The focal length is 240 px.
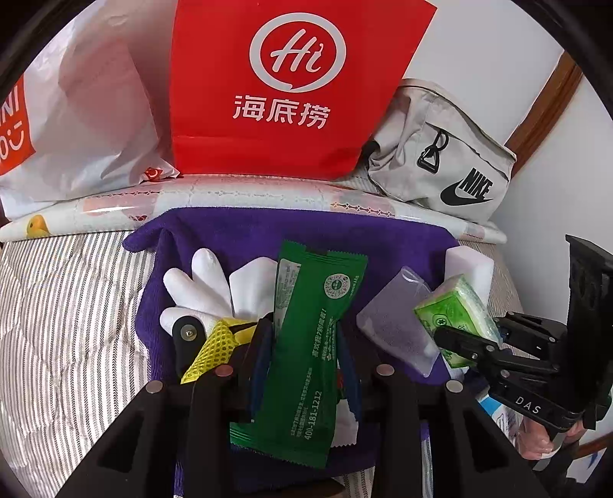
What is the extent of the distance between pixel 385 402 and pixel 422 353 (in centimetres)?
15.7

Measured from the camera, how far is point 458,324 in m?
0.145

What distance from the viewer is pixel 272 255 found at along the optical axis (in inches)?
8.00

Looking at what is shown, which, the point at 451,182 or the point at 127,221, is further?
the point at 451,182

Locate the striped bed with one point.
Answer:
(69,299)

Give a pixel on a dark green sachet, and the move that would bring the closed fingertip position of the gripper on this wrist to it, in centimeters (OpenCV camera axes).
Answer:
(307, 337), offset (0.2, 0.3, -0.9)

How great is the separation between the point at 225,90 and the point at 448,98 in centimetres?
27.6

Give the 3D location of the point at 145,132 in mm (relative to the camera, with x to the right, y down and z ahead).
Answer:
(-163, -139, 174)

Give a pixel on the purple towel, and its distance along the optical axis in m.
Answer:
[345,230], 0.226 m

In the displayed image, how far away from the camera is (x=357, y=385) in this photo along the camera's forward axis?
73 mm

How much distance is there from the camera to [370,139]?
272 mm

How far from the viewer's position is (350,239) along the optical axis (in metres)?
0.231

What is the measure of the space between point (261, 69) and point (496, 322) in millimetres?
305

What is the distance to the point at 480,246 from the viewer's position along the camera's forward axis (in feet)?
1.240

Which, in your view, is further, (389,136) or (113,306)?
(389,136)

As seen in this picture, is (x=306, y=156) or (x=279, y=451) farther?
(x=306, y=156)

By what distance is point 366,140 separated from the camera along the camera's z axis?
247mm

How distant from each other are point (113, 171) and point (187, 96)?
10.0 centimetres

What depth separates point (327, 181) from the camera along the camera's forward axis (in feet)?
0.971

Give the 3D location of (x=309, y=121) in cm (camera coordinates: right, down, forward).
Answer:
(0.7, -15.0, 21.1)
